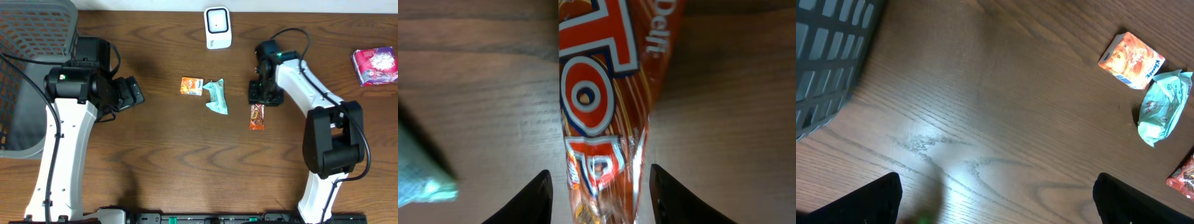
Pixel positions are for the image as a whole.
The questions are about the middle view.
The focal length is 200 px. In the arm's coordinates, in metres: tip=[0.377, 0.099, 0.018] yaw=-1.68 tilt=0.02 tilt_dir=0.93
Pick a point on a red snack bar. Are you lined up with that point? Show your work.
Red snack bar: pixel (600, 99)
Where the gripper would land: (596, 149)
Gap right in the picture ≈ 0.001 m
Gap up in the picture ≈ 0.041 m
Picture right, in the arm's axes = (cos(yaw), sin(yaw)) = (cos(-1.68), sin(-1.68)) = (-0.109, -0.994)
Picture up, in the arm's axes = (-sin(yaw), cos(yaw)) = (0.994, -0.109)
Move = gap right × picture right + gap up × picture up = 0.001 × (-0.109, -0.994) + 0.041 × (0.994, -0.109) = (0.041, -0.005) m
Goal = tip + move = (0.377, 0.099) + (0.041, -0.005) = (0.418, 0.094) m
Distance to move = √(0.041² + (-0.005)²) = 0.041 m
Lined up (within 0.02 m)? 0.041 ≥ 0.02, so no
